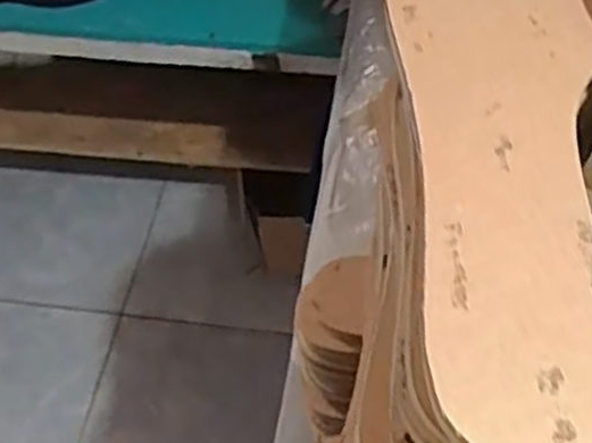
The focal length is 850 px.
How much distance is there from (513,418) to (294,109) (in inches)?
47.60

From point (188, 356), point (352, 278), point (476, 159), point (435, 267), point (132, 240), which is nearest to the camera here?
point (435, 267)

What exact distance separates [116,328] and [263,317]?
10.67 inches

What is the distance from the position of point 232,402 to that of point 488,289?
1256 millimetres

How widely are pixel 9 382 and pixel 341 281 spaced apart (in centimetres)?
119.8

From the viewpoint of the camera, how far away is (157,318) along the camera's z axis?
1560 mm

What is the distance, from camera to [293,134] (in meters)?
1.418

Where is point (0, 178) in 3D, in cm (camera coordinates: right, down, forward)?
(-59.3, -8.4, 181.2)

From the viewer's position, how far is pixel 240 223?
154.9cm

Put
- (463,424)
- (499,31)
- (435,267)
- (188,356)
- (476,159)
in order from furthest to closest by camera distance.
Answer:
(188,356) > (499,31) > (476,159) > (435,267) > (463,424)

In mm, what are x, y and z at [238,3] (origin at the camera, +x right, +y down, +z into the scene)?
(-72, -278, 1113)

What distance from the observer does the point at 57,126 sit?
157.8 cm

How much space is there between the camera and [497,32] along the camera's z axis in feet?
0.896

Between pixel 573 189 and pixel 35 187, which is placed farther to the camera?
pixel 35 187

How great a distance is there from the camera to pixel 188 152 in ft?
4.962

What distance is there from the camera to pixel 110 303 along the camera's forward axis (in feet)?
5.230

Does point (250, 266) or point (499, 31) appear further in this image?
point (250, 266)

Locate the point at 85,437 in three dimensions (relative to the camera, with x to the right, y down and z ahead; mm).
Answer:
(-347, 363, 1455)

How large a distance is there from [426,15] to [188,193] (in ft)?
4.968

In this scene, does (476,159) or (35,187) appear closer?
(476,159)

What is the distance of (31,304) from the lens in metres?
1.610

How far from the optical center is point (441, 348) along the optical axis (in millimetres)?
208

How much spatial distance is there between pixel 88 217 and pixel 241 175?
36.4 cm
